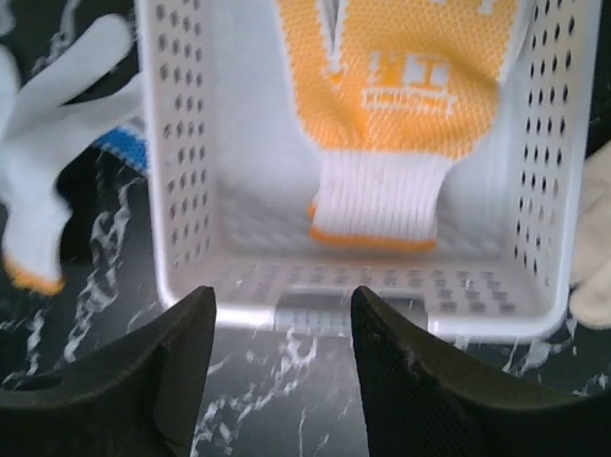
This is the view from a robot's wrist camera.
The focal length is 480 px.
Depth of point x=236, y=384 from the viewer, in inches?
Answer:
14.4 in
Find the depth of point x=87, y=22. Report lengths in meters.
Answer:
0.322 m
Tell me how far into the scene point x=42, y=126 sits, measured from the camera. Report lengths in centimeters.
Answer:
29.7 cm
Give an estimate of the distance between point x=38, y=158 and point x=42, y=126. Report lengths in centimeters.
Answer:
2.5 cm
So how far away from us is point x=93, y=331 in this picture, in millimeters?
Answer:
374 mm
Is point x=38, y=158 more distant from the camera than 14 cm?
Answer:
yes
